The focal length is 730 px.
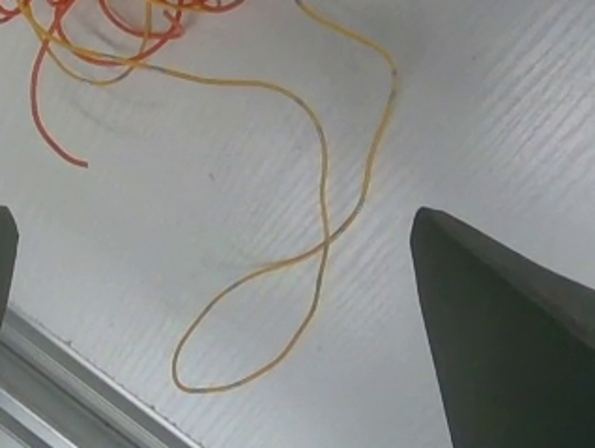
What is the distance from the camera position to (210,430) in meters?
0.310

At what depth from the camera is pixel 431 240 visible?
0.146 meters

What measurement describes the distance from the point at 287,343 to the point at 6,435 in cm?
14.2

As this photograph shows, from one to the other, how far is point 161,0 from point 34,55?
0.192 feet

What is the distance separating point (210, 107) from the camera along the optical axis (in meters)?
0.262

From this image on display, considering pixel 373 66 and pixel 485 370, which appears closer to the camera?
pixel 485 370

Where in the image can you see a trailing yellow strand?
[324,240]

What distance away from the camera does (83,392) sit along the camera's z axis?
1.035 feet

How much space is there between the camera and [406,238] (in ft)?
0.878

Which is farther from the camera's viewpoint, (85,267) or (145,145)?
(85,267)

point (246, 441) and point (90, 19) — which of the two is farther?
point (246, 441)

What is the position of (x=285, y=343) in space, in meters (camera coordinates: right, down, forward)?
(-0.005, 0.046, 0.290)

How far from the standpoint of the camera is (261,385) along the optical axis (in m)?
0.299

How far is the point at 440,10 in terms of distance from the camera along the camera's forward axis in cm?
23.9

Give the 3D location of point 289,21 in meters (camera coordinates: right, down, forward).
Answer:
(-0.003, -0.070, 0.247)

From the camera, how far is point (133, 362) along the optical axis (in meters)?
0.305

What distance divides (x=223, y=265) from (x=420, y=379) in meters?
0.085

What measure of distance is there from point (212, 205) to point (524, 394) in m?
0.184
